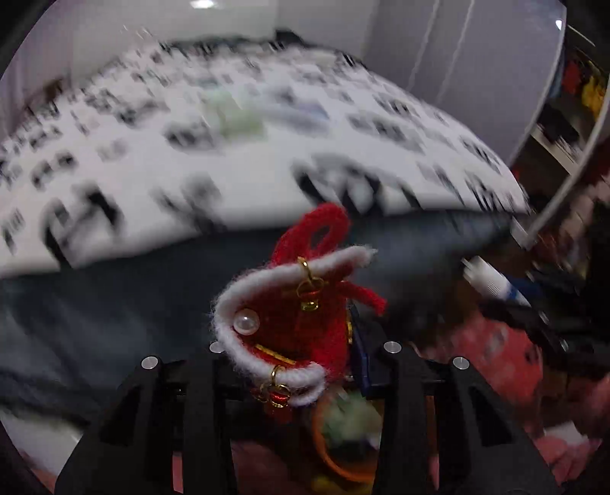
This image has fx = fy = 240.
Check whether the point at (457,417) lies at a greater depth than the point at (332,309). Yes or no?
No.
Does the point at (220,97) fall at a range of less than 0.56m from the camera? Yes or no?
Yes.
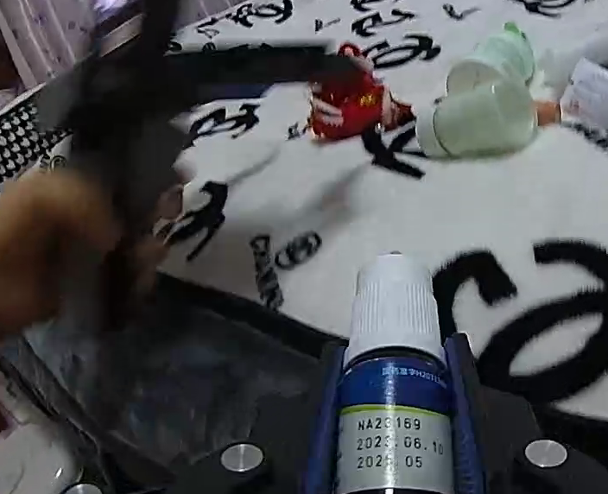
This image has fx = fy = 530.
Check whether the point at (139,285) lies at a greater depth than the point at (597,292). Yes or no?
Yes.
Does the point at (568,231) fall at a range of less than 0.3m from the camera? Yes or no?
Yes.
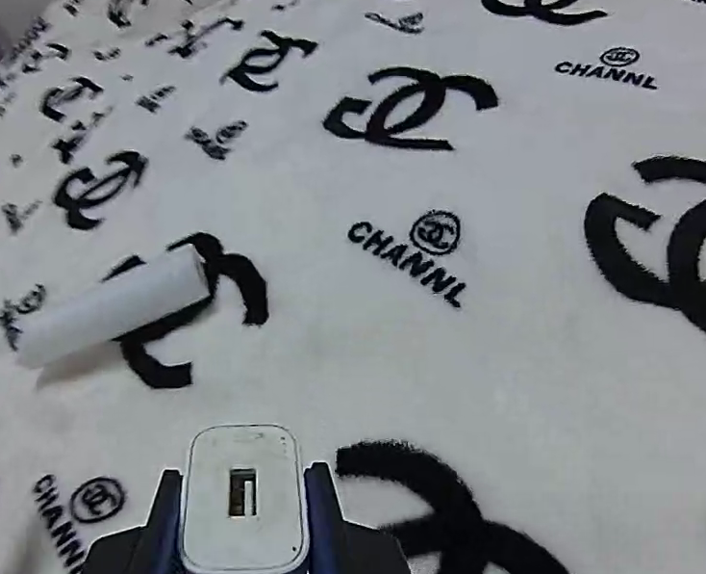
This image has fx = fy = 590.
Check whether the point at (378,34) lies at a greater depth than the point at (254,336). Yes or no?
Yes.
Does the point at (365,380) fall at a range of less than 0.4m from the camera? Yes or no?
Yes.
